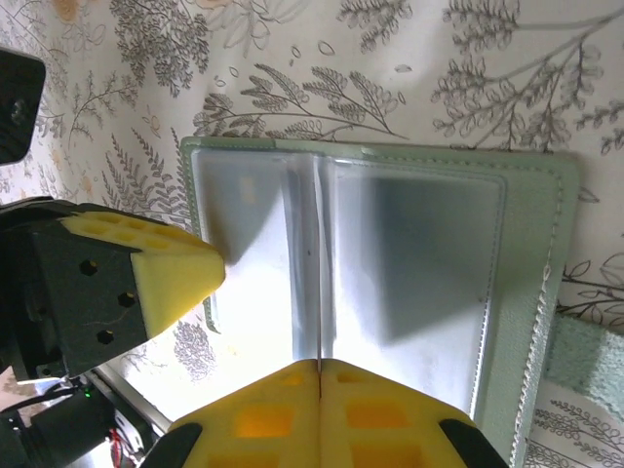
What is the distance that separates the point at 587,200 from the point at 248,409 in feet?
0.295

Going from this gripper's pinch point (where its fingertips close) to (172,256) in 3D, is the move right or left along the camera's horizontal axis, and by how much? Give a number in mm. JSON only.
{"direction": "left", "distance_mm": 56}

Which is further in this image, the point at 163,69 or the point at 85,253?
the point at 163,69

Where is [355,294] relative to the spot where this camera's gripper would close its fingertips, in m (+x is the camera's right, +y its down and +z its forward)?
(0.014, -0.013, 0.049)

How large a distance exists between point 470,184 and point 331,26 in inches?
2.63

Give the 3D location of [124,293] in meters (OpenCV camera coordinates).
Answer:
(-0.071, 0.022, 0.140)

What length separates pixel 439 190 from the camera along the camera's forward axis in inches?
4.43

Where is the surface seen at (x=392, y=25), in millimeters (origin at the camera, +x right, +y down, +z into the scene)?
(22, -60, 109)

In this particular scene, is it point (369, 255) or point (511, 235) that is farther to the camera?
point (369, 255)

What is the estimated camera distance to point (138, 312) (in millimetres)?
142

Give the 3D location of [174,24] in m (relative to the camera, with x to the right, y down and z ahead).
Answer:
(-0.064, -0.095, 0.171)

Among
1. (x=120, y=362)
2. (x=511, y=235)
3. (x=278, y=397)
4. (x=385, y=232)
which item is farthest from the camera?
(x=120, y=362)

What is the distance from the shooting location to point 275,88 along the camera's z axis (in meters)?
0.143

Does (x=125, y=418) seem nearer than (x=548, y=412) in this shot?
No

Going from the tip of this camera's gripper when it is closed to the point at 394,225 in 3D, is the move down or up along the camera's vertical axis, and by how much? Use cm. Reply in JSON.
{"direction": "up", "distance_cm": 3.8}

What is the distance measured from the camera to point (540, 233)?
9.8 centimetres

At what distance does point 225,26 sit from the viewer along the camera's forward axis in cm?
15.1

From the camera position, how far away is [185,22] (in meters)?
0.165

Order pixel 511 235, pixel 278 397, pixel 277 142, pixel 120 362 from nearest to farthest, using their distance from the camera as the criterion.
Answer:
pixel 278 397 < pixel 511 235 < pixel 277 142 < pixel 120 362

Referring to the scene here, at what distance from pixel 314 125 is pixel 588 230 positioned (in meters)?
0.089

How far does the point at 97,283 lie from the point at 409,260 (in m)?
0.110

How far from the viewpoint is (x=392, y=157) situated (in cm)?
12.0

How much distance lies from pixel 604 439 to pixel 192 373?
0.233 meters

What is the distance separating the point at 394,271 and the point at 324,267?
3.0cm

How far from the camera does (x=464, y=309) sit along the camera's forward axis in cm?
11.6

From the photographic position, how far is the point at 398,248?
126mm

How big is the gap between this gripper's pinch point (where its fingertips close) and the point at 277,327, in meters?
0.090
